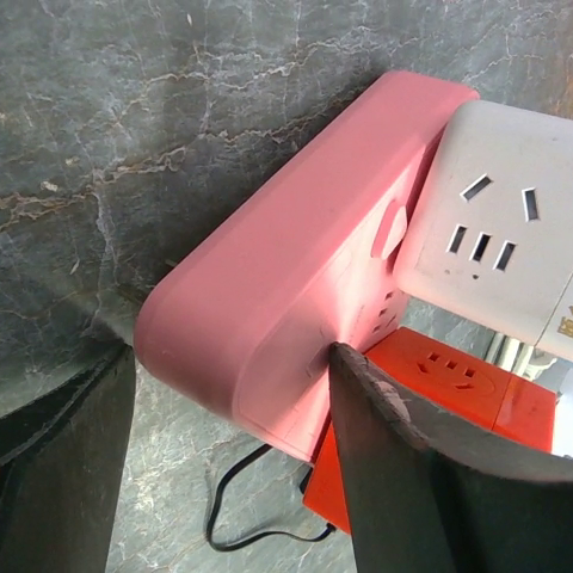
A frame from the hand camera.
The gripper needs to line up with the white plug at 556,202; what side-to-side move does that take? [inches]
3.1 in right

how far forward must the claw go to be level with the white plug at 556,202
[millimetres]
14 mm

